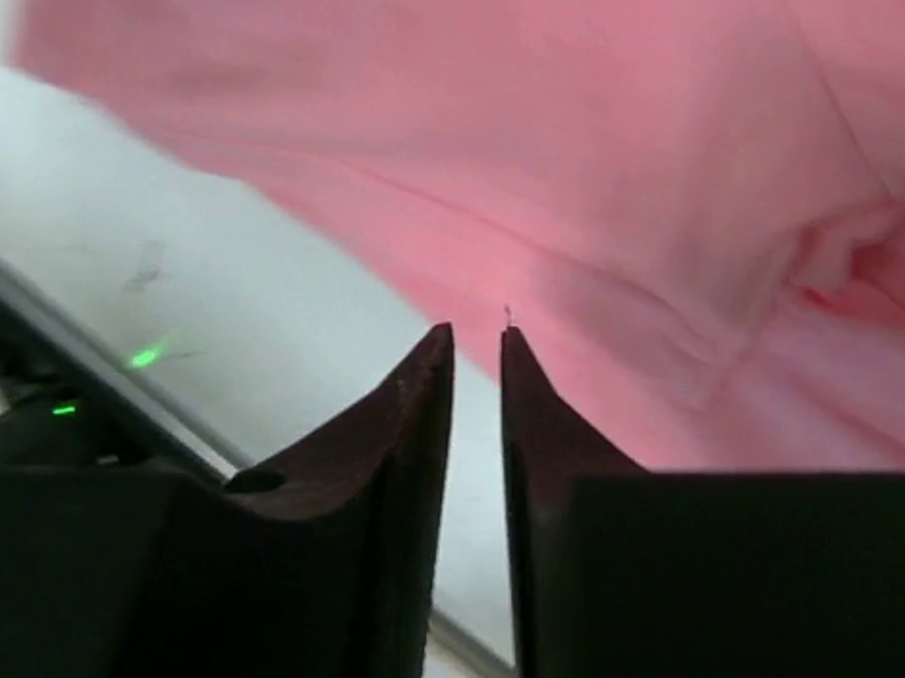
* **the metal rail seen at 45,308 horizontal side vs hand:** Left
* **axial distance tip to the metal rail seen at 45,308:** 12.6 cm
